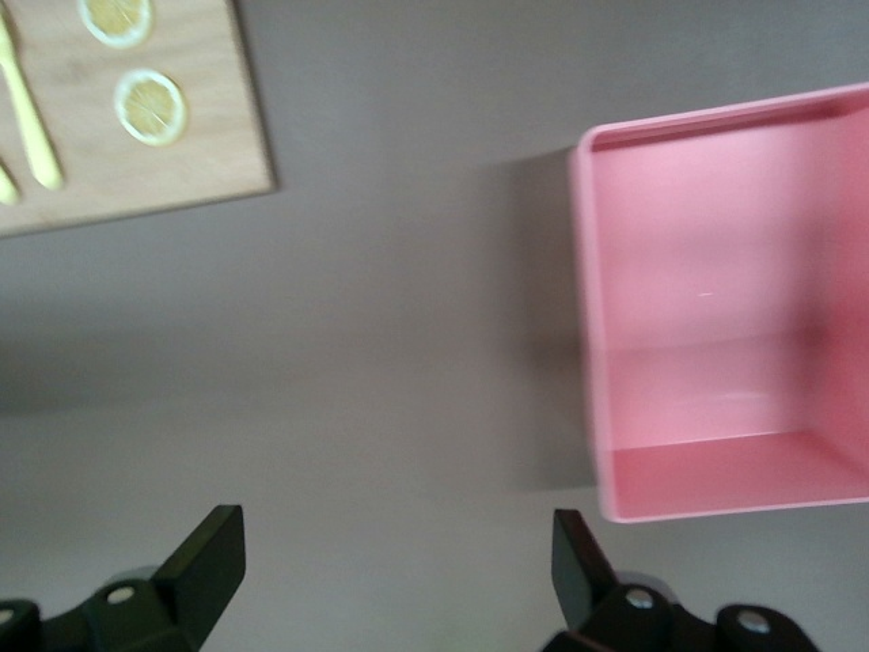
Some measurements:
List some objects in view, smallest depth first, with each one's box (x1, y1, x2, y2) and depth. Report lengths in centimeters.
1. wooden cutting board: [0, 0, 273, 236], 44.6 cm
2. lemon slice: [114, 69, 187, 147], 44.9 cm
3. yellow-green plastic utensil: [0, 3, 64, 189], 46.5 cm
4. pink plastic bin: [572, 84, 869, 522], 47.1 cm
5. yellow-green plastic utensil: [0, 164, 20, 205], 47.2 cm

